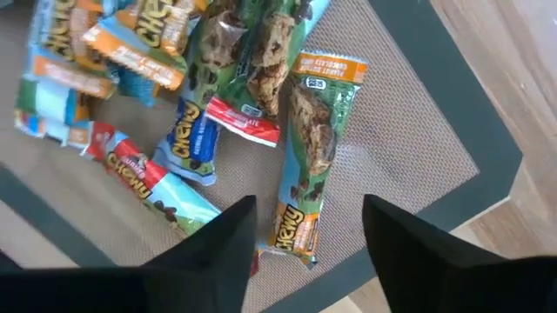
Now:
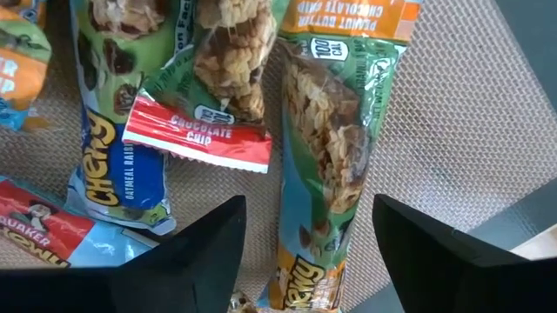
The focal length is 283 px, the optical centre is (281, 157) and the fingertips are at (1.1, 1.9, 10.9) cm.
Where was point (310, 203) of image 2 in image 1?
[298, 170]
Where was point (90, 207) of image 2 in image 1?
[169, 160]
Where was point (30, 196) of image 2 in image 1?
[138, 148]
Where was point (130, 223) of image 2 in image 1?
[189, 173]
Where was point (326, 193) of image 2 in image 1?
[308, 162]
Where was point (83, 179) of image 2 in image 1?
[170, 141]
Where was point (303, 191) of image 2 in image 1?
[295, 163]
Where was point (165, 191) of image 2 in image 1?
[214, 156]
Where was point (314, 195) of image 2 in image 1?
[301, 164]
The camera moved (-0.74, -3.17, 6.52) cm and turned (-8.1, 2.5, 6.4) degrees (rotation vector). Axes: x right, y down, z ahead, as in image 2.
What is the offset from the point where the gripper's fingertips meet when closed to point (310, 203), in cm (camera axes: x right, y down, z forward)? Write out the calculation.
In image 1: (298, 170)
Lens distortion: small
Corrected for the turn = (298, 170) rotated by (8.1, -2.5, -6.4) degrees = (285, 129)
Parallax in y = 129 - 203 = -74 px
Pixels from centre = 129 - 157 = -28 px
Depth = (focal length * move down - pixels from centre * move ahead) / parallax = (283 * (-3.17) - (-28) * 6.52) / (-74) = (-897.11 - (-182.56)) / (-74) = -714.55 / (-74) = 9.7 cm
Right of the camera = (x - centre x) * depth / focal length = (310 - 281) * 9.7 / 283 = 1.0 cm
Down from the camera = (y - centre y) * depth / focal length = (203 - 157) * 9.7 / 283 = 1.6 cm
From the fingertips = (right, down, depth) - fingertips = (1.0, 1.6, 9.7) - (1.1, 1.9, 10.9) = (-0.1, -0.3, -1.2) cm
Would closing now pinch that exact spot? yes
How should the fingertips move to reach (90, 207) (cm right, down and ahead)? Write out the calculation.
In image 1: (169, 160)
Lens distortion: small
Corrected for the turn = (169, 160) rotated by (8.1, -2.5, -6.4) degrees = (153, 133)
Parallax in y = 133 - 207 = -74 px
Pixels from centre = 133 - 157 = -24 px
Depth = (focal length * move down - pixels from centre * move ahead) / parallax = (283 * (-3.17) - (-24) * 6.52) / (-74) = (-897.11 - (-156.48)) / (-74) = -740.63 / (-74) = 10.0 cm
Right of the camera ~ -6.9 cm
Down from the camera ~ 1.8 cm
From the fingertips = (right, down, depth) - fingertips = (-6.9, 1.8, 10.0) - (1.1, 1.9, 10.9) = (-8.0, -0.1, -0.9) cm
Would closing now pinch that exact spot? no
